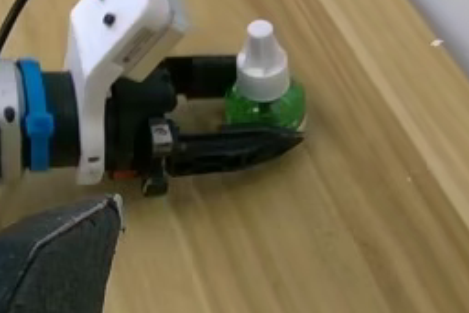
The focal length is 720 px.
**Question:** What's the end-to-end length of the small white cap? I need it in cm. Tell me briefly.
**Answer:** Around 4.4cm long.

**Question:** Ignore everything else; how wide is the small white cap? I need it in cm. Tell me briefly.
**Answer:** Best guess: 2.6cm.

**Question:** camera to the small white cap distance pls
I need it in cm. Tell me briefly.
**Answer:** Estimated at 37.0cm.

